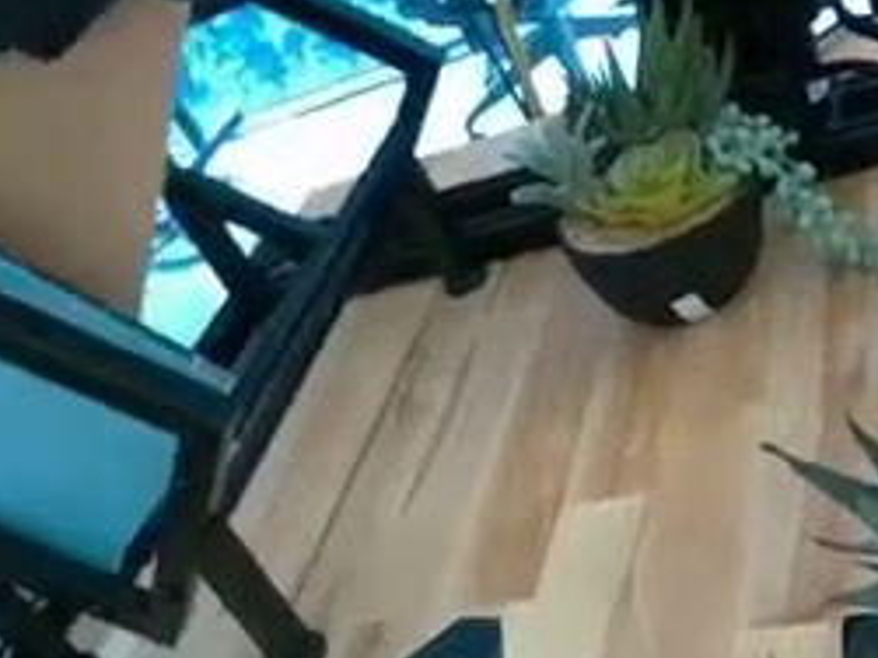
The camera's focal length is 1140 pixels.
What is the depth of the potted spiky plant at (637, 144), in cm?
56.6
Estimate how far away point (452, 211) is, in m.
0.711
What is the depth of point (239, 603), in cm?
47.8
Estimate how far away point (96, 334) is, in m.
0.338
